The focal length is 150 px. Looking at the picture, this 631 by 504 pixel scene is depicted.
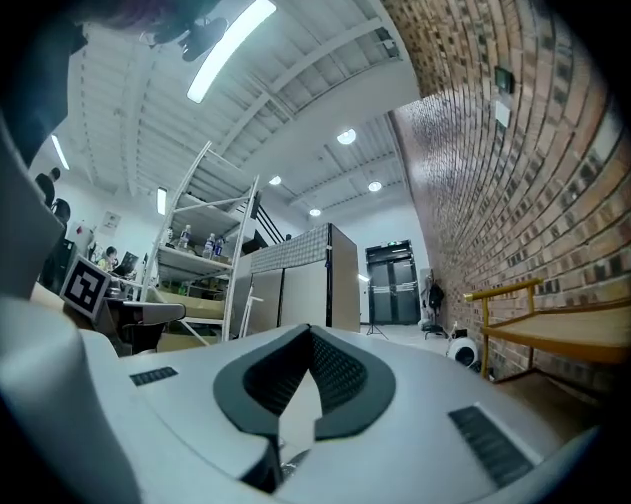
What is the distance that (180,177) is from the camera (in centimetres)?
222.1

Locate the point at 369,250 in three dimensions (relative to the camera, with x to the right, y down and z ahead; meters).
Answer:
(2.369, -0.064, 6.423)

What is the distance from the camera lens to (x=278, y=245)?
102.00 inches

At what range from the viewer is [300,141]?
1553mm

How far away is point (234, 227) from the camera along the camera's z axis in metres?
1.335

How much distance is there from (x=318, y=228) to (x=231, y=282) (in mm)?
1340

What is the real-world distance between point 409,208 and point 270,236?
564.0 centimetres

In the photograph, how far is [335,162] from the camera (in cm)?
533.6

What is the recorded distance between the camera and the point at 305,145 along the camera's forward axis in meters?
1.596

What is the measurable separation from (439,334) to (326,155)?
256.32 inches

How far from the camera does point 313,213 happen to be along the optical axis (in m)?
7.345

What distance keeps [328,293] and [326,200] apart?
6.559 m

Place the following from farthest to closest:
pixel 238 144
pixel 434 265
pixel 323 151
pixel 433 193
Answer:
pixel 323 151
pixel 434 265
pixel 433 193
pixel 238 144

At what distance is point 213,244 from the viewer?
1.053 meters

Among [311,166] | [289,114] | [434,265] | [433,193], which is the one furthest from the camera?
[311,166]

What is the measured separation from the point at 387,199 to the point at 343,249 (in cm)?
564.2

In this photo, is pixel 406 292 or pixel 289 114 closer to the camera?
pixel 289 114

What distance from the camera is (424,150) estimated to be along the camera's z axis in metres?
1.689

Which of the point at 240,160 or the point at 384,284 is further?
the point at 384,284

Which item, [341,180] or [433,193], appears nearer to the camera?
[433,193]

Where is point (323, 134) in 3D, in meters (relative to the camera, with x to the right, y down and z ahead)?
(0.099, -1.337, 1.458)

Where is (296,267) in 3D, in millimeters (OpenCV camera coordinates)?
(-274, 224, 2148)

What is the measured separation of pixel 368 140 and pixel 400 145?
3.955 feet
